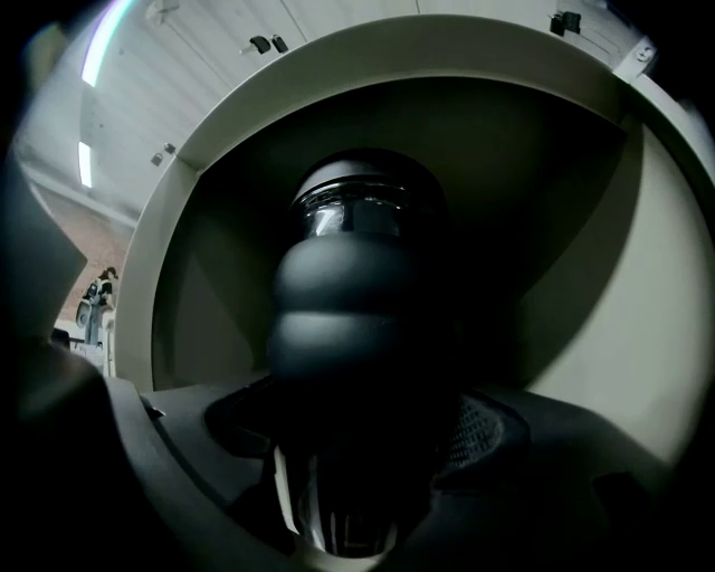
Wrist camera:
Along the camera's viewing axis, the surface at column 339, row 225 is 8.7 cm out.
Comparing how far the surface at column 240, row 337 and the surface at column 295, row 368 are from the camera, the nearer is the surface at column 295, row 368.
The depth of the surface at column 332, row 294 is 7.5 cm.
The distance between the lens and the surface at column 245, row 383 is 7.6 cm.
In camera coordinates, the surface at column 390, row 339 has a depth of 7.2 cm.
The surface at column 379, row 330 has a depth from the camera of 7.2 cm.
